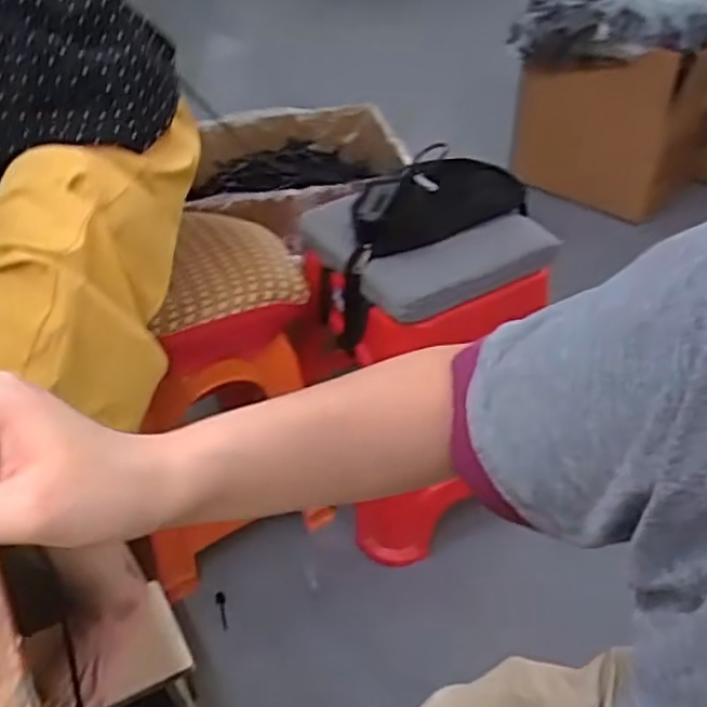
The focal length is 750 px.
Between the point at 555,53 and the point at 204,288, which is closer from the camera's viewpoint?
the point at 204,288

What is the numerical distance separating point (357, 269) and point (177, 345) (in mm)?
274

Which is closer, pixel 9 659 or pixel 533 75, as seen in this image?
pixel 9 659

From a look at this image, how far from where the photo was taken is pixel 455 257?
1.100 m

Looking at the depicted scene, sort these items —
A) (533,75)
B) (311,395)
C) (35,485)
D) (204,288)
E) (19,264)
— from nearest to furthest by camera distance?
(35,485) → (311,395) → (19,264) → (204,288) → (533,75)

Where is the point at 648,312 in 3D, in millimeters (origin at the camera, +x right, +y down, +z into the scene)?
(104, -14, 273)

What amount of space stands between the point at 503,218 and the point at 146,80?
1.872 feet

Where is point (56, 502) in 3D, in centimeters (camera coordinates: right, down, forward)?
(-10.3, 5.1, 25.4)

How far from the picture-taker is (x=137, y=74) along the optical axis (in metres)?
0.765

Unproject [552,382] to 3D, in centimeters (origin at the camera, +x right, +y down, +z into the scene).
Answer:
(8.5, 1.2, 32.4)

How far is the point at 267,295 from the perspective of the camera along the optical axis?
1.042 metres

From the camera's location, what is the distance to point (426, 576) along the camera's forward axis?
1.177 meters

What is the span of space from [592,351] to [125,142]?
59.3 centimetres

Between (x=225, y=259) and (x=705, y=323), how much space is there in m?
0.892

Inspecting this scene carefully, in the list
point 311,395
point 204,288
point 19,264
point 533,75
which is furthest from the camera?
point 533,75

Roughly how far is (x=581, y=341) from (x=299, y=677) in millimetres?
957

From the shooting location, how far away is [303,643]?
3.679ft

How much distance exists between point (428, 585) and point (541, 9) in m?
1.535

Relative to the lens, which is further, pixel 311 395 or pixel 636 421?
pixel 311 395

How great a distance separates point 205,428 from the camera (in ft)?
1.102

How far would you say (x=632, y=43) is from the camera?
1890 mm

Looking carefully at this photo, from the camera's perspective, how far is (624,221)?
2.083 m

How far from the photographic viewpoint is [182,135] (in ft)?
2.698
